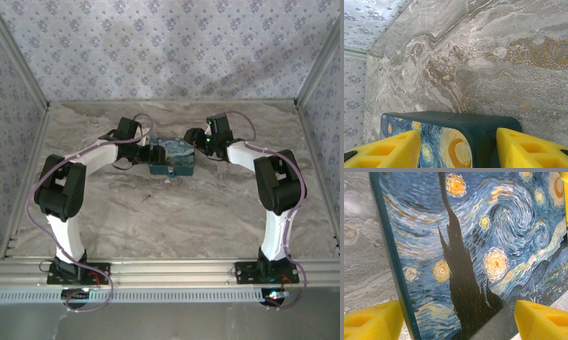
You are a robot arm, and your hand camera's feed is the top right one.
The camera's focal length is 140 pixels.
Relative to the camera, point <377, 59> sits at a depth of 0.49 metres.
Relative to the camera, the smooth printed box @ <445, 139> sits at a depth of 0.10 metres.
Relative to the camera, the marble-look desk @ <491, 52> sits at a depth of 0.16 metres.
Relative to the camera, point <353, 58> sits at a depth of 0.64 metres.
